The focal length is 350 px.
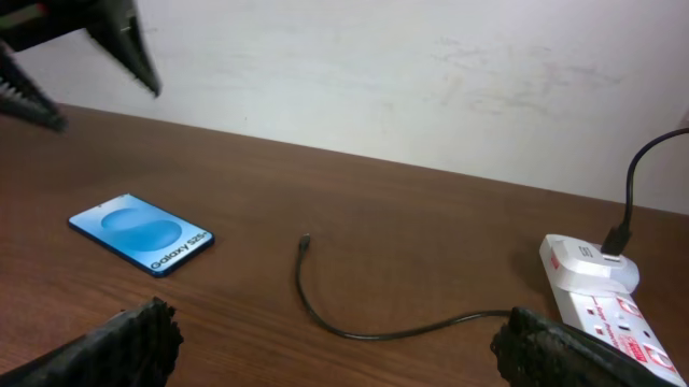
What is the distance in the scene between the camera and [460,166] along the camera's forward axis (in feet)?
1.994

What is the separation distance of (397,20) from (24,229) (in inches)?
21.98

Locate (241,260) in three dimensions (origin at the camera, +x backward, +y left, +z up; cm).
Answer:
(-37.2, 10.6, -7.3)

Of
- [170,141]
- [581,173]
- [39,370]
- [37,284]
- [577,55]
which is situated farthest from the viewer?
[170,141]

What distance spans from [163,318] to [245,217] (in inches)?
14.14

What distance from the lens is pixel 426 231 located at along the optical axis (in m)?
0.446

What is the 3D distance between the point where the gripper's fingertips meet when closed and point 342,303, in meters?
0.245

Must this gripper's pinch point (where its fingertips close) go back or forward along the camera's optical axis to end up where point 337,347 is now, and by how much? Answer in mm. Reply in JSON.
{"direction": "forward", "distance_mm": 192}

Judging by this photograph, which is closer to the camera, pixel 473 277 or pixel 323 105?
pixel 473 277

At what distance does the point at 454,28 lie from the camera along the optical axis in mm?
519

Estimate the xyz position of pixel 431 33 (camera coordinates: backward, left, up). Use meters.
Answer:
(-0.531, -0.137, 0.242)

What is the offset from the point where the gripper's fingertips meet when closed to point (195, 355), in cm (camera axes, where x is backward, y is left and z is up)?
(-17.6, 11.4, -9.3)

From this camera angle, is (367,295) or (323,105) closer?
(367,295)

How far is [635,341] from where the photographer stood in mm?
282

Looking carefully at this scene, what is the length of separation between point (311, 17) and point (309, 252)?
39.2 centimetres

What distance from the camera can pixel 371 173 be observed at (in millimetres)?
583

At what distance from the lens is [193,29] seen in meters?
0.624

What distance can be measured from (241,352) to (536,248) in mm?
361

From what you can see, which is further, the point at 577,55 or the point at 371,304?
the point at 577,55

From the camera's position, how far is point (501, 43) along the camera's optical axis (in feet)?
1.672

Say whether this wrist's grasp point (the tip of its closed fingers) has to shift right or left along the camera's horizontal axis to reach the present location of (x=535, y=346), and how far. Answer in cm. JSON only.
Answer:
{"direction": "right", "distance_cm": 4.4}

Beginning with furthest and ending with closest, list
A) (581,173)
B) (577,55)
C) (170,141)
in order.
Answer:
1. (170,141)
2. (581,173)
3. (577,55)

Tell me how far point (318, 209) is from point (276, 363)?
0.232 meters

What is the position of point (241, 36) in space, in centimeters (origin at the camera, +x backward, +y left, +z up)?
(-60.9, 17.4, 27.4)

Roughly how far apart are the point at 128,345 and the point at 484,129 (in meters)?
0.583

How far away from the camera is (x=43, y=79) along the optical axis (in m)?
0.754

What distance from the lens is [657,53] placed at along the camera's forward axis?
461 millimetres
